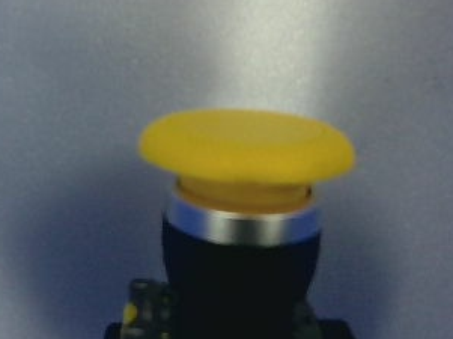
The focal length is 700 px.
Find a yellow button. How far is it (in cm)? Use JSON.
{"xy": [237, 158], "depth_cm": 13.2}
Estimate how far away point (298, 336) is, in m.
0.132
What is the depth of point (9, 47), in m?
0.158
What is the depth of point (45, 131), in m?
0.162
